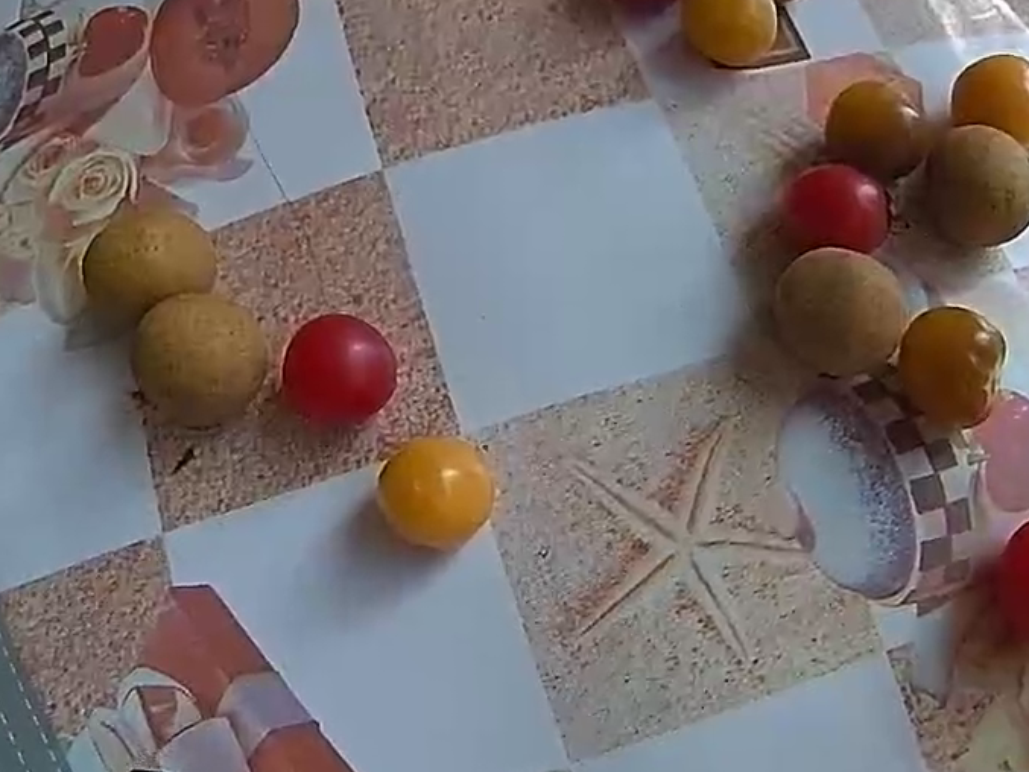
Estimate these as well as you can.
The real-world width of the small red tomato @ <335, 368> is close to 22 mm.
The real width of the yellow tomato @ <436, 484> is roughly 21 mm.
